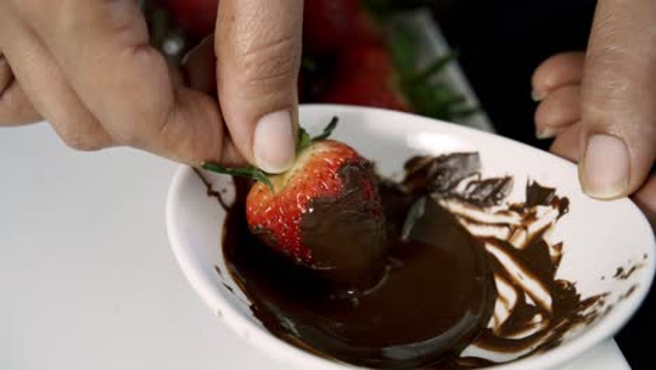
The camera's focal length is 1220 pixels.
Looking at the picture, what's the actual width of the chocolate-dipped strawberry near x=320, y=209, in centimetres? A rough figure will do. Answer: 3 cm
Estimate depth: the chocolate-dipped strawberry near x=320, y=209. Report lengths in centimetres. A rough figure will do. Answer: 31 cm
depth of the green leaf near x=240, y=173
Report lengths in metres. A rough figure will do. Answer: 0.32 m
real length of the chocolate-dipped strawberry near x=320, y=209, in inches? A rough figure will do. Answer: 2 in
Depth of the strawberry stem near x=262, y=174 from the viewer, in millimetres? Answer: 315 mm
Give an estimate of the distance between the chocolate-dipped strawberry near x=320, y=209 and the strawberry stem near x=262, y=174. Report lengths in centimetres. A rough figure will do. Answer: 2 cm
